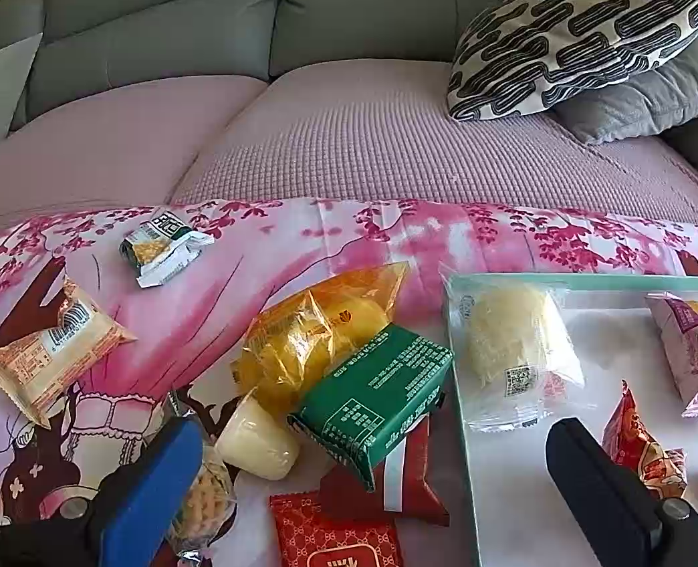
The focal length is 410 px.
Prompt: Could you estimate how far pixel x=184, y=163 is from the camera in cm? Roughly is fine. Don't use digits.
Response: fifty-two centimetres

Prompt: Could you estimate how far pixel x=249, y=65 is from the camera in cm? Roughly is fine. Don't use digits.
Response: eighty-two centimetres

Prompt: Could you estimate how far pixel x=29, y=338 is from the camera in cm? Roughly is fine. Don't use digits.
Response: nineteen centimetres

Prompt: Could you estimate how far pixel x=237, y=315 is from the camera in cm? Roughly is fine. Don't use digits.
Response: twenty-seven centimetres

